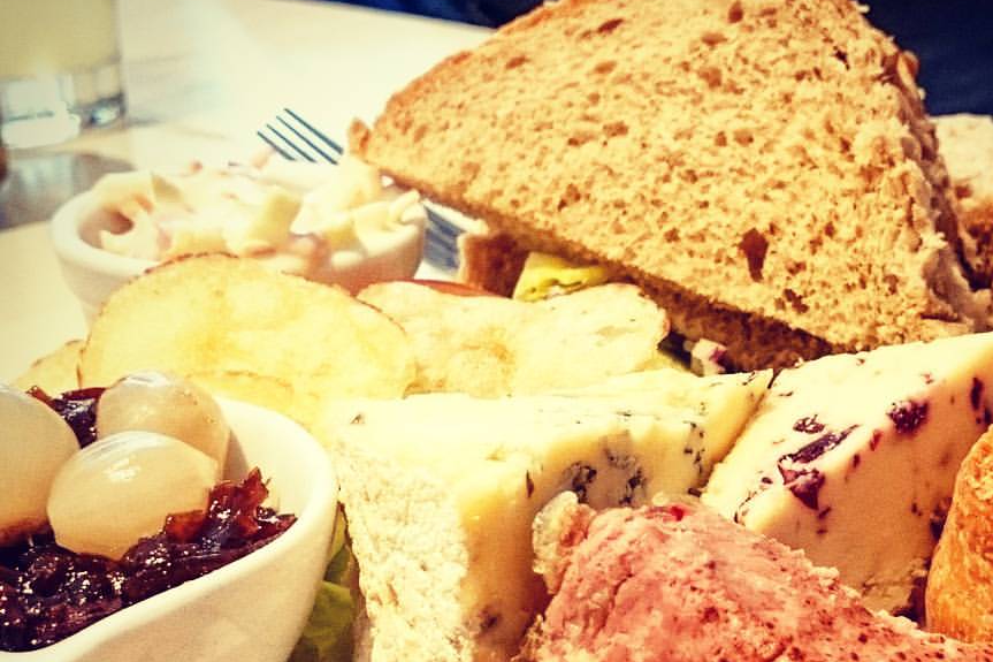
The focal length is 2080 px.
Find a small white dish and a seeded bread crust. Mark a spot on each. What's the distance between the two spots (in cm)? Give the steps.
Small white dish: pixel (121, 271), depth ~ 41.7 cm
Seeded bread crust: pixel (702, 149), depth ~ 42.6 cm
Gap across the image ~ 12.0 cm
Depth gap = 42.6 - 41.7 = 0.9 cm
Distance = sqrt(gap across the image**2 + depth gap**2) = sqrt(12.0**2 + 0.9**2) = 12.0 cm
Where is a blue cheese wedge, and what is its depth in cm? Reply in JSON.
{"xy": [480, 533], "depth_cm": 30.2}
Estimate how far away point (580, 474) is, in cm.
31.5
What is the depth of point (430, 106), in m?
0.47
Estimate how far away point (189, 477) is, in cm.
32.1
